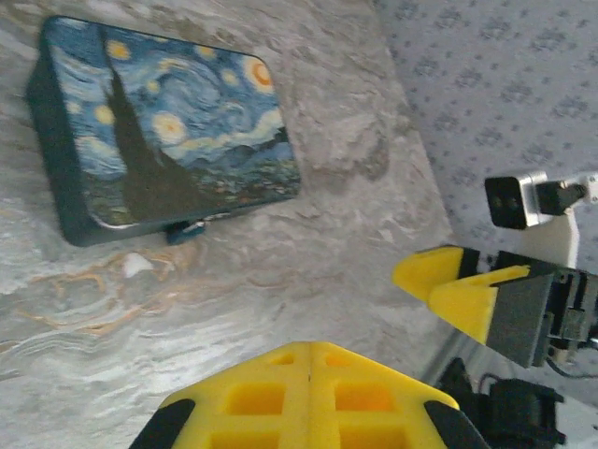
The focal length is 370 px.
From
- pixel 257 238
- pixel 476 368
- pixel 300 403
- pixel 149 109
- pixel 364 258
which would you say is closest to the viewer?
pixel 300 403

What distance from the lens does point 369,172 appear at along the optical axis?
1.795 feet

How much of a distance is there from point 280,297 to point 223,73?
0.217 meters

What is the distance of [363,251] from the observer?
0.493 metres

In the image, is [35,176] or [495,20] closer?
[35,176]

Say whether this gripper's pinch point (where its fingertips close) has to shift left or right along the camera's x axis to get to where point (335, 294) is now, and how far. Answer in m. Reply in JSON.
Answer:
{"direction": "right", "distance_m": 0.037}

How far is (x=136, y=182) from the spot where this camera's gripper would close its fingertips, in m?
0.174

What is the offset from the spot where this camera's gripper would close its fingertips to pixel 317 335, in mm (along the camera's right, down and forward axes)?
(14, 85, 308)

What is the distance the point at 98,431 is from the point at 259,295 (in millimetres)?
165

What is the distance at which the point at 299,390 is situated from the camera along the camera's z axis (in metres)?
0.067

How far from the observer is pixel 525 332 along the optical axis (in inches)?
8.46

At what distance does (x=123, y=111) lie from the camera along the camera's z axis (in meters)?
0.224

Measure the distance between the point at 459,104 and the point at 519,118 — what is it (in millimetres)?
109

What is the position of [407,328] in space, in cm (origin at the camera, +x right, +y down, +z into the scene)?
(15.1, 15.0, 52.9)

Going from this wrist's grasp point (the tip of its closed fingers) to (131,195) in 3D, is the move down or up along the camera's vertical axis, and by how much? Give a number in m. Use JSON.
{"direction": "up", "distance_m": 0.052}

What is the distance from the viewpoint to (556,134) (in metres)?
0.619

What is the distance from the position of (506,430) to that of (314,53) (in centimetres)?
54.3

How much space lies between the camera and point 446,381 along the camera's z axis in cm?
56.3

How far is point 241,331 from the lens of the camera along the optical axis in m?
0.335

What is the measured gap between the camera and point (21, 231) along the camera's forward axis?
236mm

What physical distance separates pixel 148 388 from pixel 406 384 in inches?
10.15

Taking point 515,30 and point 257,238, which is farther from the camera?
point 515,30

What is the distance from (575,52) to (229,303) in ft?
2.141

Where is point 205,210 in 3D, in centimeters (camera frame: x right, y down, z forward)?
(-6.7, -1.0, 25.0)

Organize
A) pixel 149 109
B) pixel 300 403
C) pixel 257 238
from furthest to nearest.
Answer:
pixel 257 238 > pixel 149 109 > pixel 300 403

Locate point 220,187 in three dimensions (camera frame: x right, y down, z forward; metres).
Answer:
(-0.059, -0.027, 0.263)

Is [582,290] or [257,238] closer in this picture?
[582,290]
